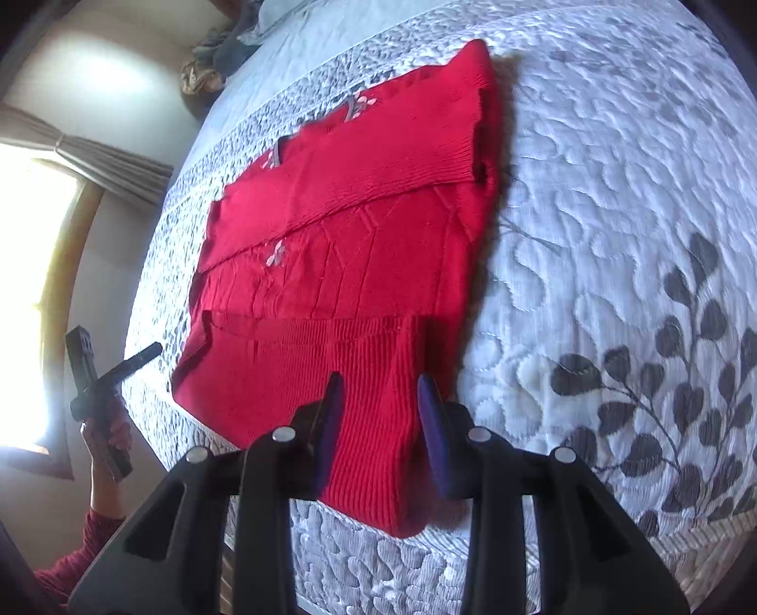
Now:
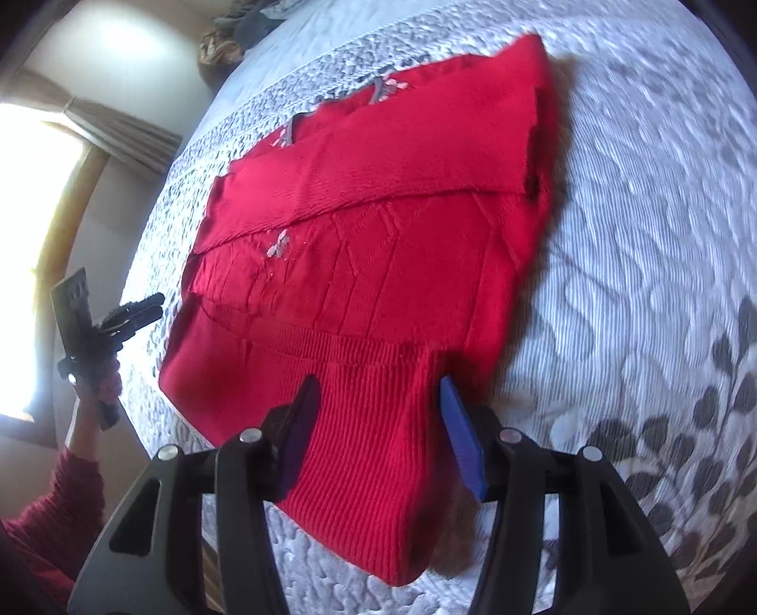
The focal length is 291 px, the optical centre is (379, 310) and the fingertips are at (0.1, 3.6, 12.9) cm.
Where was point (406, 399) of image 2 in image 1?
[391, 360]
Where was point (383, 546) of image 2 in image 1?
[382, 492]
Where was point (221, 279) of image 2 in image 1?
[226, 292]
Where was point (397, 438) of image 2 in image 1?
[387, 393]
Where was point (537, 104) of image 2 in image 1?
[481, 103]
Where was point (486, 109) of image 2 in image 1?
[441, 114]
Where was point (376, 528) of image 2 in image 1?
[374, 476]
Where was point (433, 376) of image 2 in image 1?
[415, 336]
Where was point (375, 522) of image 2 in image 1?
[374, 471]
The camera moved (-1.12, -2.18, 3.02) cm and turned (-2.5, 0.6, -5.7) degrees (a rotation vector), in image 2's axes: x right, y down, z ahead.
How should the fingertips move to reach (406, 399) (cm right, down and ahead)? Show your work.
Match in image 1: (391, 360)
Lens distortion: small
Corrected for the turn = (391, 360) rotated by (2.5, -0.6, 5.7) degrees = (384, 348)
Disparity in y = 348 - 399 = -51 px
Pixels from centre = 348 - 310 = 38 px
Depth = (focal length * move down - pixels from centre * move ahead) / disparity = (291 * (-2.18) - 38 * 3.02) / (-51) = (-634.38 - 114.76) / (-51) = -749.14 / (-51) = 14.7 cm
Right of the camera = (x - centre x) * depth / focal length = (406 - 379) * 14.7 / 291 = 1.4 cm
Down from the camera = (y - centre y) * depth / focal length = (399 - 310) * 14.7 / 291 = 4.5 cm
From the fingertips = (right, down, depth) - fingertips = (1.4, 4.5, 14.7) - (0.1, 3.6, 12.9) = (1.3, 0.9, 1.8) cm
Between the fingers? maybe
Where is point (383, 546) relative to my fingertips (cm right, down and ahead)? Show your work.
Match in image 1: (382, 492)
Lens distortion: too large to triangulate
Depth ~ 11.0 cm
Right of the camera ~ 0.2 cm
Down from the camera ~ 11.8 cm
From the fingertips = (right, down, depth) - fingertips = (0.2, 11.8, 11.0) - (0.1, 3.6, 12.9) = (0.1, 8.2, -1.9) cm
Between the fingers? no
